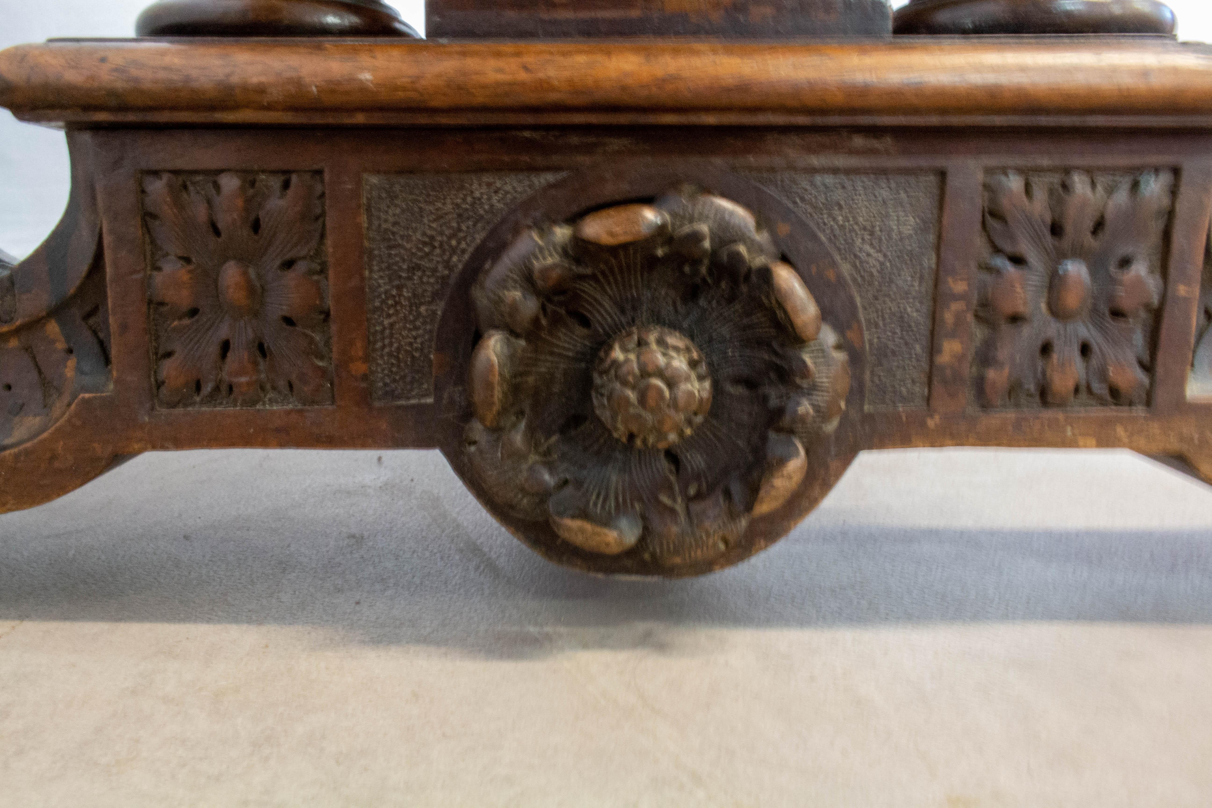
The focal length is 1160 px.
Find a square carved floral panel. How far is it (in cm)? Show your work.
Location: (1072, 286)
Edge pixels: (1045, 405), (1096, 172)
Span in the image = √((1096 - 1045)² + (405 - 172)²) = 239 px
Physical span ≈ 7.8 cm
Distance = focal length · physical span / span in the image = 1160 · 7.8 / 239 = 37.9 cm
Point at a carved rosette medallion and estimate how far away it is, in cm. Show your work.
Location: (651, 377)
Edge pixels: (466, 435), (825, 326)
Span in the image = √((825 - 466)² + (435 - 326)²) = 375 px
Physical span ≈ 11.9 cm
Distance = focal length · physical span / span in the image = 1160 · 11.9 / 375 = 36.8 cm
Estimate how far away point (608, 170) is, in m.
0.366
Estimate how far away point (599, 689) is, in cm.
35.6
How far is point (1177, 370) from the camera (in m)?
0.385
